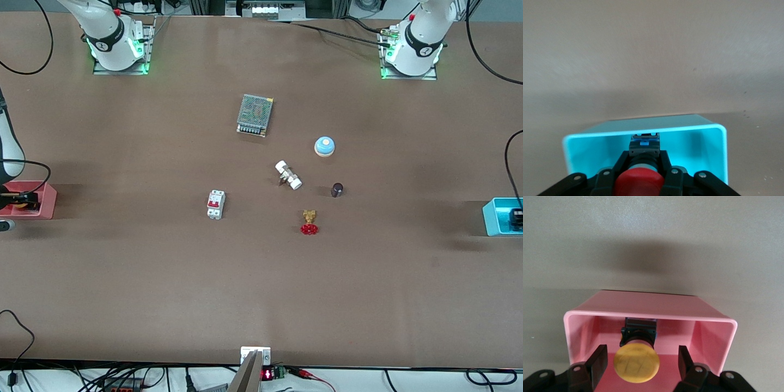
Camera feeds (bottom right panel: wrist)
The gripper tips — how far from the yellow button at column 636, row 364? 37 mm
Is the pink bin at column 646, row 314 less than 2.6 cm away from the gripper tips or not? no
